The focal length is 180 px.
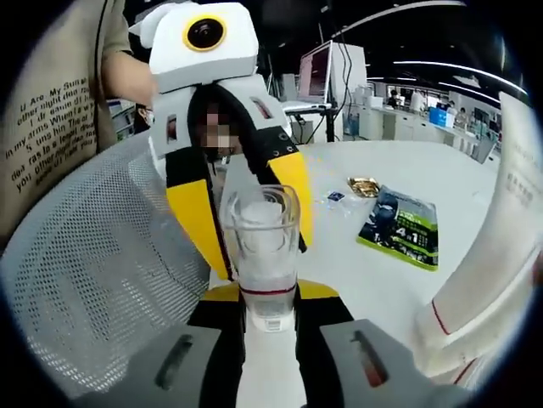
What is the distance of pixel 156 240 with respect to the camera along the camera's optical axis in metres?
0.184

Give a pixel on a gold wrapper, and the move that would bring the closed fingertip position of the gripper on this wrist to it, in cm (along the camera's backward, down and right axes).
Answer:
(365, 186), offset (-16.9, -8.7, 16.6)

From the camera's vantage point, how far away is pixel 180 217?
76mm

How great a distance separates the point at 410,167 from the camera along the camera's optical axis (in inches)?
13.90

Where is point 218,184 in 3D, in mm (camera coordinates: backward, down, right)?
(-366, -40, -108)

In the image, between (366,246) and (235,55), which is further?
(366,246)

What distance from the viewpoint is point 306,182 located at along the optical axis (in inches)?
3.50

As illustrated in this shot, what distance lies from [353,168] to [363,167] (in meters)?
0.030

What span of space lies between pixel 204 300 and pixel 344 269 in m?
0.142

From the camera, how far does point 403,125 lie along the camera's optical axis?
6.593 ft

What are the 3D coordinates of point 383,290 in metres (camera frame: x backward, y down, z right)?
(-0.134, 0.084, 0.111)

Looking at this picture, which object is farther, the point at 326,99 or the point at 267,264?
the point at 326,99

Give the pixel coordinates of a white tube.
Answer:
[484,280]

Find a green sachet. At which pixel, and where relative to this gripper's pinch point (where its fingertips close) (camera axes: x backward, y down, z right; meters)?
(401, 225), offset (-0.069, -0.025, 0.171)

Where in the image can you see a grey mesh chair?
(93, 280)

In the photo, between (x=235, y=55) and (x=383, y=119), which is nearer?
(x=235, y=55)

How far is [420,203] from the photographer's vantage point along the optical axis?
0.753 ft

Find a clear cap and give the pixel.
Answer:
(262, 242)

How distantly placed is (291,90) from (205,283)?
5.200 m

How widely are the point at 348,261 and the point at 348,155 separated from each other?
0.357 metres

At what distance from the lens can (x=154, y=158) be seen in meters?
0.086

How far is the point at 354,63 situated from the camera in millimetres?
2920
